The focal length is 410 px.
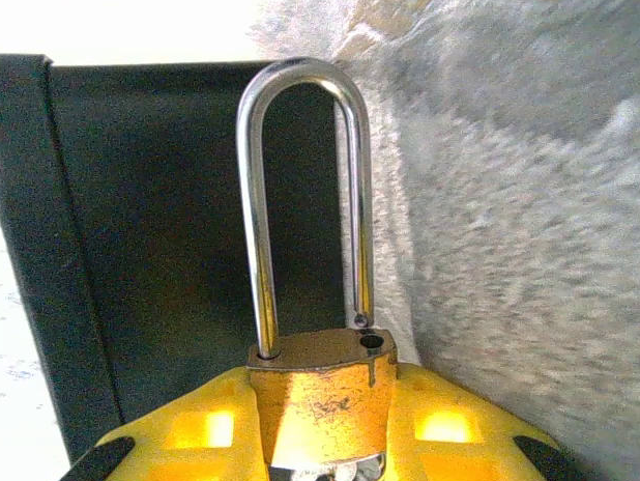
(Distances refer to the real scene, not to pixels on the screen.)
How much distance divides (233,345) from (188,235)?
0.036m

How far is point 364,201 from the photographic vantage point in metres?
0.083

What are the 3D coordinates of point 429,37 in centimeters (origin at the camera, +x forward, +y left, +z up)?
(6.6, -1.8, 3.4)

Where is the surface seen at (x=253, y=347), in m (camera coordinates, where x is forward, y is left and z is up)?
(0.087, 0.014, -0.023)

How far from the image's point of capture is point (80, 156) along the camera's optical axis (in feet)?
0.318

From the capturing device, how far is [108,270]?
0.345ft

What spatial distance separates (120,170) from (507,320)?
93 mm

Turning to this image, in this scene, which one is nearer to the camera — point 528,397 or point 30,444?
point 528,397

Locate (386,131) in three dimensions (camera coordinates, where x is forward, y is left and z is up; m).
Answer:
(0.084, -0.014, 0.023)

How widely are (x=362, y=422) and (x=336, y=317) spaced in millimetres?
51

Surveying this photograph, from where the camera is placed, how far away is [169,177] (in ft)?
0.343

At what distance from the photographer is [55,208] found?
0.098 meters

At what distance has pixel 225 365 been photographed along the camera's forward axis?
0.123 metres

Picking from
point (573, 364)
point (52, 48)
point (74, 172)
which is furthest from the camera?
point (52, 48)

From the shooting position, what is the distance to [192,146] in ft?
0.343

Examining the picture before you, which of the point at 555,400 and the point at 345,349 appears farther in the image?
the point at 345,349

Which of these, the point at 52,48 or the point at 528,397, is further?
the point at 52,48

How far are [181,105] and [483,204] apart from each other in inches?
3.06

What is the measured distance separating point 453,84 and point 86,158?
0.085m

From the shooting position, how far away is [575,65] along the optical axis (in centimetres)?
4.5

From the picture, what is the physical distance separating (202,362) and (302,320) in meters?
0.033

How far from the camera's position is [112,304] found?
0.108 metres

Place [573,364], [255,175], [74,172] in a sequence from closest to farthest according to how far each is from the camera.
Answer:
[573,364] → [255,175] → [74,172]
